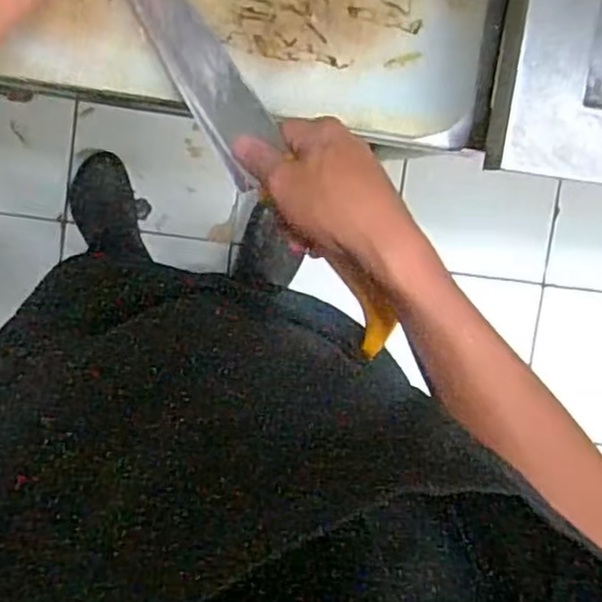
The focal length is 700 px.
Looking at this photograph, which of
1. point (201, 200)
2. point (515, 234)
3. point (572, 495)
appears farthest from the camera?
point (515, 234)

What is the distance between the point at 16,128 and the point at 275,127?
97.5 centimetres

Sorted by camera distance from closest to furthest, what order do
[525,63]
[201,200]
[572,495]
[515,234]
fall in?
[572,495]
[525,63]
[201,200]
[515,234]

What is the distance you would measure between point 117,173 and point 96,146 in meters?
0.061

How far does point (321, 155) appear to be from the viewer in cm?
41.4

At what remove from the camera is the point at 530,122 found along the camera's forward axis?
0.456m

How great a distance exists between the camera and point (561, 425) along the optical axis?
383 mm

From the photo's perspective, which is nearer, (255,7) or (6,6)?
(6,6)

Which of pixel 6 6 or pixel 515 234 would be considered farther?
pixel 515 234

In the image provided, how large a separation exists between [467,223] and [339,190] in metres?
1.340

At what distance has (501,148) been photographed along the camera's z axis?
463 mm

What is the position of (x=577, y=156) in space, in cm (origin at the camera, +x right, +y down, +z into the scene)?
(18.7, -9.7, 46.3)

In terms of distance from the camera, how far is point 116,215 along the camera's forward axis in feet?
4.325

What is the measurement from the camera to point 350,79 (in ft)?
1.623

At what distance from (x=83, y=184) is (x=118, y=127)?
129 millimetres

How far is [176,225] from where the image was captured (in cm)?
133.2

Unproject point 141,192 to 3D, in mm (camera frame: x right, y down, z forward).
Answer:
(-297, -202, 1304)

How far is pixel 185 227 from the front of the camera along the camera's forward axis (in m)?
1.331

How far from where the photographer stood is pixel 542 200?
4.708ft

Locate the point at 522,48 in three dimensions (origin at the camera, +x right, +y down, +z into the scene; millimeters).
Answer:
(146, -167, 449)

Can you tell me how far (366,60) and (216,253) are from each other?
0.873 m

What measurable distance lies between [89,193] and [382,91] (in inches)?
36.70

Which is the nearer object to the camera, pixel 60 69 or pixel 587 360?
pixel 60 69
